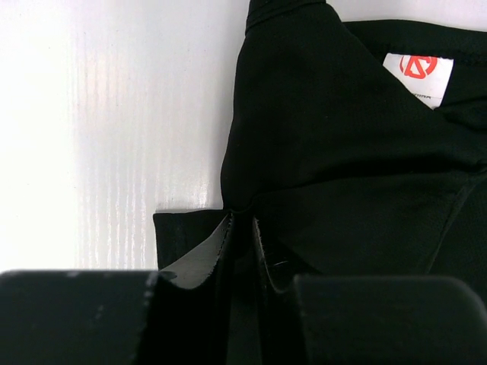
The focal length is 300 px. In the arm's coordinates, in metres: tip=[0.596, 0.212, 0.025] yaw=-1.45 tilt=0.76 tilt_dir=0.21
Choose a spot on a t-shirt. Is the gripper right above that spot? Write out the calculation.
T-shirt: pixel (342, 152)
Where the gripper would land: (244, 218)
Offset right in the picture ≈ 0.046 m
Offset up in the picture ≈ 0.033 m
Picture right, in the arm's axes = (cos(yaw), sin(yaw)) = (cos(-1.45), sin(-1.45)) = (0.121, -0.993)
Picture up, in the arm's axes = (-sin(yaw), cos(yaw)) = (0.993, 0.121)
Move = offset right × picture right + offset up × picture up = 0.046 × (0.121, -0.993) + 0.033 × (0.993, 0.121) = (0.038, -0.042) m
Goal = tip + move = (0.596, 0.212) + (0.038, -0.042) = (0.634, 0.170) m
Length of the move = √(0.038² + (-0.042)²) = 0.057 m
Lined up (within 0.02 m)? 0.057 ≥ 0.02, so no
